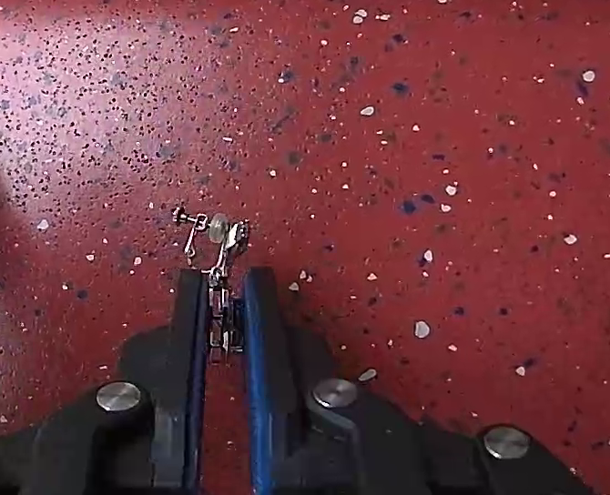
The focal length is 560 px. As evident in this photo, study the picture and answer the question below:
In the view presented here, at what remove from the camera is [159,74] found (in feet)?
0.510

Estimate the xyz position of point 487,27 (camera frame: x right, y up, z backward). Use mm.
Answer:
(54, 60, -147)

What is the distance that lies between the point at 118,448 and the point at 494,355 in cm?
9.9

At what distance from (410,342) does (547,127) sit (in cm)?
6.8

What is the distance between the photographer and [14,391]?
15.0 cm

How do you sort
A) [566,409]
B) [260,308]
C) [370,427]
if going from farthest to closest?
[566,409] → [260,308] → [370,427]

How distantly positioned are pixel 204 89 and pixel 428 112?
2.50 inches

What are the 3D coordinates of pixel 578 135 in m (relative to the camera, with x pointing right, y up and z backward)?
(0.077, 0.028, -0.141)

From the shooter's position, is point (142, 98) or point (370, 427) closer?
point (370, 427)

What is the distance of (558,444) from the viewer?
13.4 centimetres

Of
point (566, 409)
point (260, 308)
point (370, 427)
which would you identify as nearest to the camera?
point (370, 427)

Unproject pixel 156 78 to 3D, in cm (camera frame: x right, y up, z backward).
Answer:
(-4.4, 4.9, -15.5)

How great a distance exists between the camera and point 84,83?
15.7cm

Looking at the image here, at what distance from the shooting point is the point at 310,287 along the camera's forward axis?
145mm

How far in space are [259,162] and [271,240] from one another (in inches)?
0.85

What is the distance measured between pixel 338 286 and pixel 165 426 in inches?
3.02

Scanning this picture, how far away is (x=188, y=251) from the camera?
14.8 cm

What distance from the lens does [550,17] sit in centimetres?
14.5

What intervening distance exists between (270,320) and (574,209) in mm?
91

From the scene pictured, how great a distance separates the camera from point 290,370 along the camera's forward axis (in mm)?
88

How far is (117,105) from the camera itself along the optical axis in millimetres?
156

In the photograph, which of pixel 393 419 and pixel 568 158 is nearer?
pixel 393 419

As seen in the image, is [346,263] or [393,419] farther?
[346,263]
